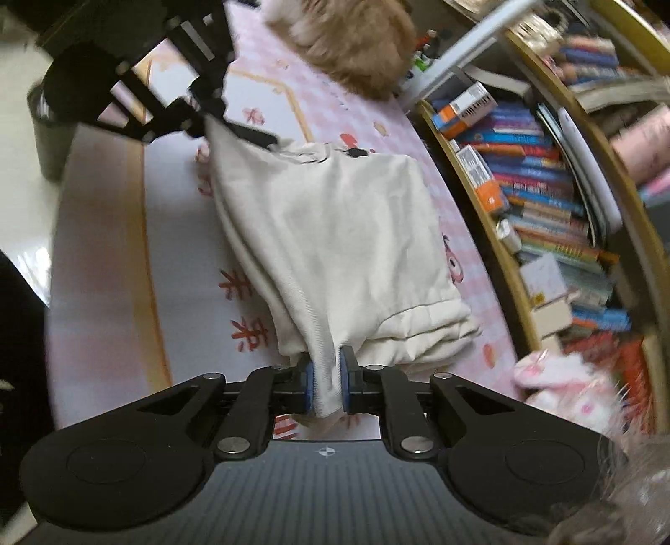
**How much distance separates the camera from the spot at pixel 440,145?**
Roughly 58.1 centimeters

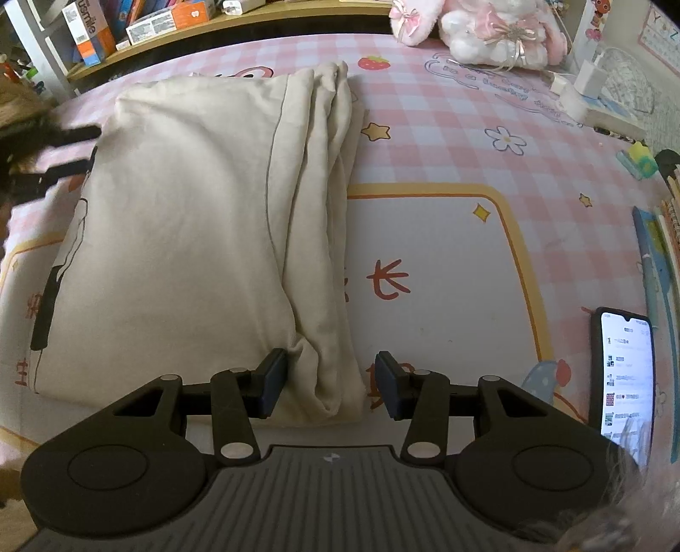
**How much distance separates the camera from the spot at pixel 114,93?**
Roughly 33.5 centimeters

